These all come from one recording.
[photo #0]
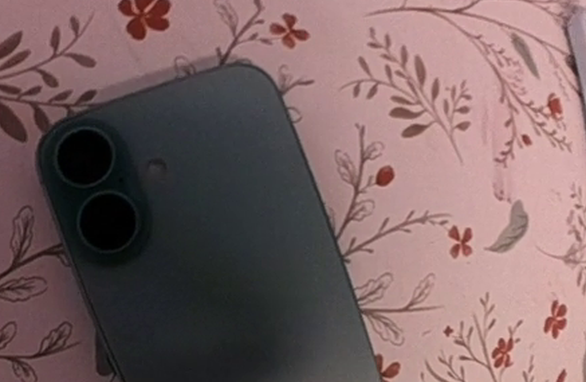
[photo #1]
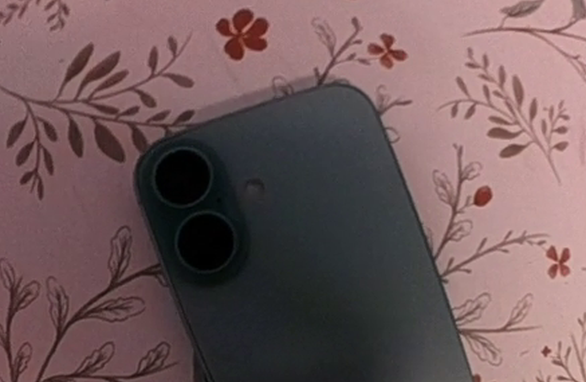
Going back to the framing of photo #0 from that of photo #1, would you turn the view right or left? right
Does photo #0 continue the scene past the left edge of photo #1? no
